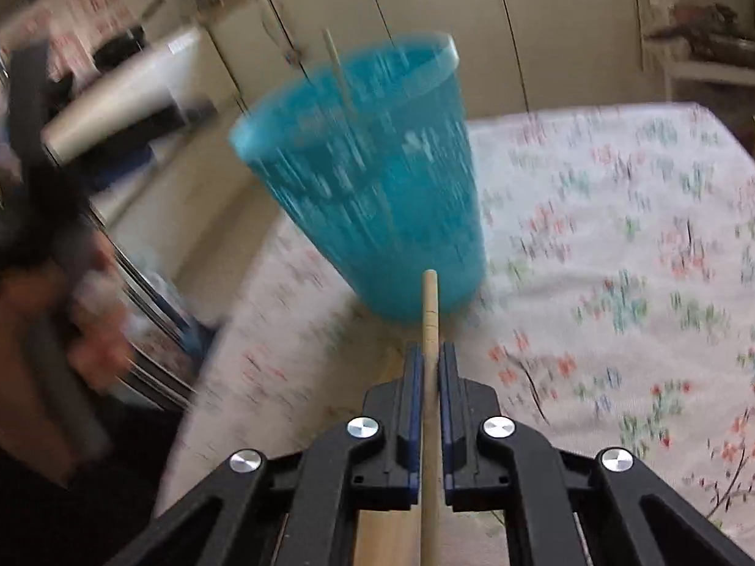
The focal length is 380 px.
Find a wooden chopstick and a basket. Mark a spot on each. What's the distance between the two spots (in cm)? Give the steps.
Wooden chopstick: at (430, 306), depth ≈ 14.5 cm
Basket: at (364, 178), depth ≈ 16.9 cm
Offset across the image ≈ 6.3 cm
Depth offset = 16.9 - 14.5 = 2.4 cm
Total distance = √(offset across the image² + depth offset²) = √(6.3² + 2.4²) = 6.7 cm
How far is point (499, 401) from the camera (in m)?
0.207
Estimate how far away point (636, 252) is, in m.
0.244
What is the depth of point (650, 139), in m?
0.319
